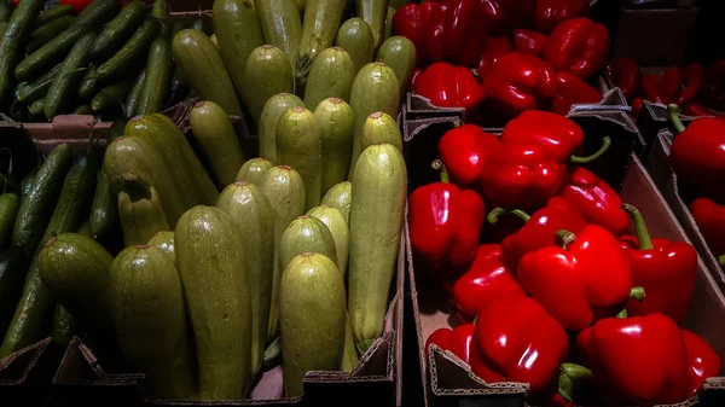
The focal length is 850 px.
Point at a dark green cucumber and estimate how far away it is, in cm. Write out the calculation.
Pixel: (68, 77)
Endpoints: (47, 118), (90, 33)
Size in pixels = √((90 − 47)² + (118 − 33)²) = 95 px
Real size ≈ 11.3 cm
Depth = focal length × real size / size in pixels = 850 × 11.3 / 95 = 101.1 cm
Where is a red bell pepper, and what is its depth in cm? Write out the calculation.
Pixel: (660, 272)
Endpoints: (628, 204), (679, 321)
Size in pixels = √((679 − 628)² + (321 − 204)²) = 128 px
Real size ≈ 11.1 cm
Depth = focal length × real size / size in pixels = 850 × 11.1 / 128 = 73.7 cm
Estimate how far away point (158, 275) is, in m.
0.62
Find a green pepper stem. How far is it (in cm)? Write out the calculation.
Pixel: (639, 227)
Endpoints: (626, 203), (649, 249)
Size in pixels = √((649 − 626)² + (249 − 203)²) = 51 px
Real size ≈ 4.6 cm
Depth = focal length × real size / size in pixels = 850 × 4.6 / 51 = 76.7 cm
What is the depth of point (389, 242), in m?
0.74
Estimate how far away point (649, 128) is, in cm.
93.9
